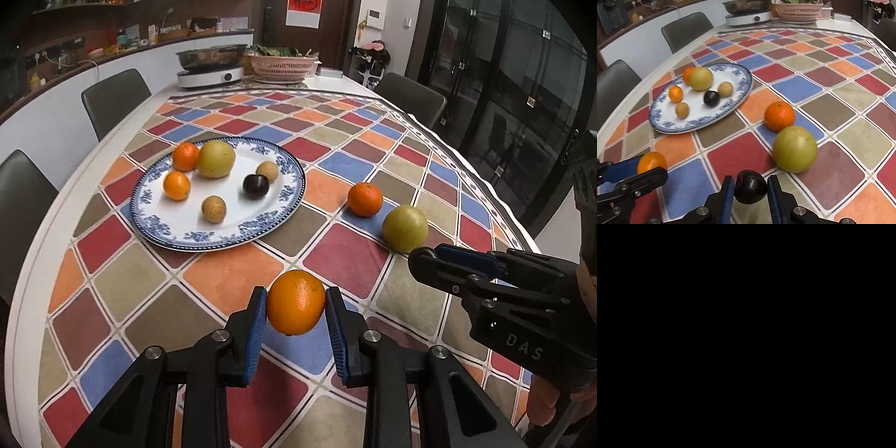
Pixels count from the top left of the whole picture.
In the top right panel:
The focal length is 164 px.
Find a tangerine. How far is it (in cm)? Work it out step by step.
Location: (780, 116)
Edge pixels: (765, 123), (792, 108)
Size in the image = √((792 − 765)² + (123 − 108)²) = 31 px
Actual size ≈ 4.0 cm
Depth = focal length × actual size / size in the image = 164 × 4.0 / 31 = 21.2 cm
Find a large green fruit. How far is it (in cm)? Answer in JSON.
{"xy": [795, 149], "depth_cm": 15.0}
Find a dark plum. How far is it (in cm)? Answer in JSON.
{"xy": [750, 186], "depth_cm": 11.5}
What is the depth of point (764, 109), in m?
0.246
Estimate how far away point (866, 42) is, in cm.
41.5
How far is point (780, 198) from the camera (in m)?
0.089
